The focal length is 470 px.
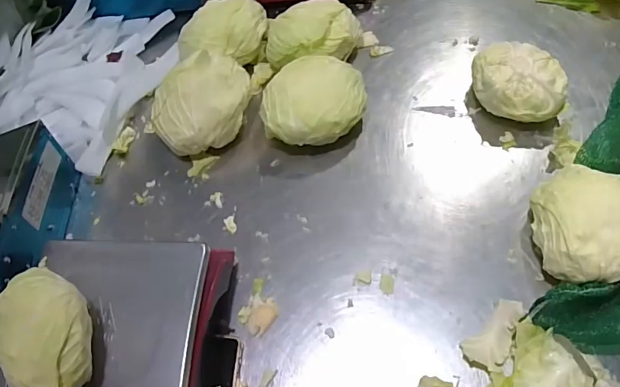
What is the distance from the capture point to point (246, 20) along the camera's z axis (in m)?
0.815

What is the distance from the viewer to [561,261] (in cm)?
50.8

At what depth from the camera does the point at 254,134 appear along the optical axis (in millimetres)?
781

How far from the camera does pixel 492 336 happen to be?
52.3 centimetres

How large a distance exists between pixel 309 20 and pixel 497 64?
0.314 meters

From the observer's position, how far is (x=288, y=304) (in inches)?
23.77

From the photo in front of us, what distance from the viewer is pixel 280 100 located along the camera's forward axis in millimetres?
704

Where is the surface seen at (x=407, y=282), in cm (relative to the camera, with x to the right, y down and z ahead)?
(12.5, 11.5, 59.0)

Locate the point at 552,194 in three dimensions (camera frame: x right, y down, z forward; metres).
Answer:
(0.303, -0.006, 0.539)

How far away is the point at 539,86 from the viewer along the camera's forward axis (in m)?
0.649

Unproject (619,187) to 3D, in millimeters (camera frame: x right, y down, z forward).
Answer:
(390, -21, 511)

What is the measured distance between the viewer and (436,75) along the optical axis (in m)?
0.775

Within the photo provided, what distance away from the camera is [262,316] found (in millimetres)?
600
